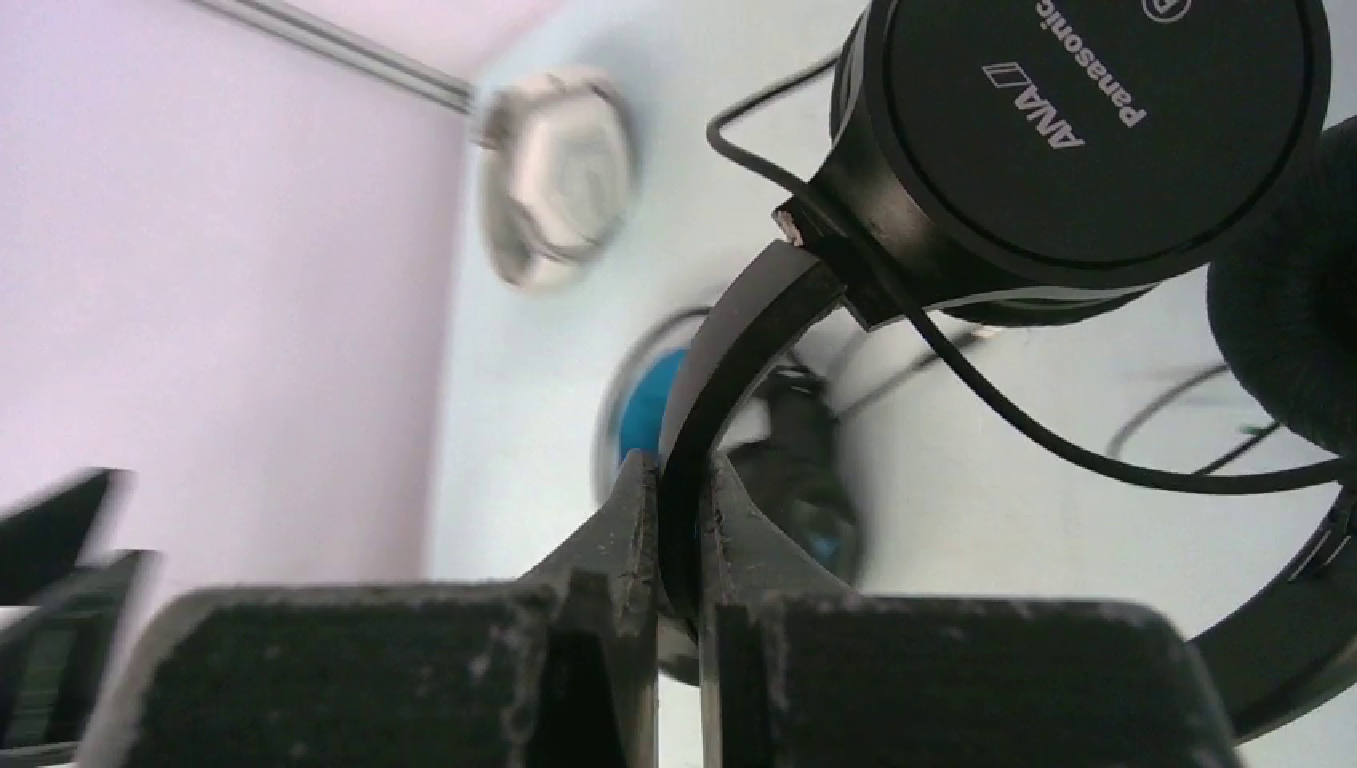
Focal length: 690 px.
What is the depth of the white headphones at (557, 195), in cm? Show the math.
Real size ≈ 16.3 cm
Edge pixels: (545, 72), (566, 282)
Size in the image = √((566 − 545)² + (282 − 72)²) = 211 px
Depth = focal length × real size ÷ size in the image = 690 × 16.3 ÷ 211 = 53.3 cm
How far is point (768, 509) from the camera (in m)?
0.31
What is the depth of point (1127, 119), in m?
0.09
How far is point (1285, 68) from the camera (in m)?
0.09
